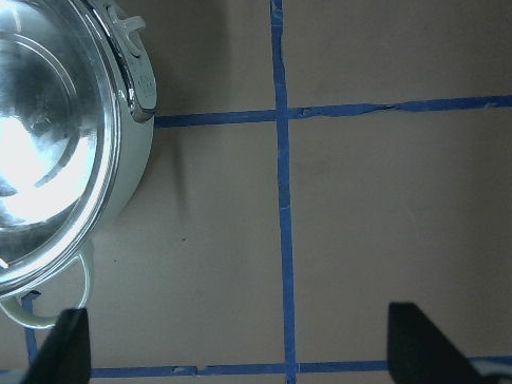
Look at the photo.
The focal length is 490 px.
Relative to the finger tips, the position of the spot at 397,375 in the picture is lower.
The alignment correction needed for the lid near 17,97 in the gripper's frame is 15.1 cm left and 6.5 cm up.
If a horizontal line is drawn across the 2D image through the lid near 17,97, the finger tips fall below it.
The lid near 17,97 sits 27.8 cm from the gripper's fingertips.
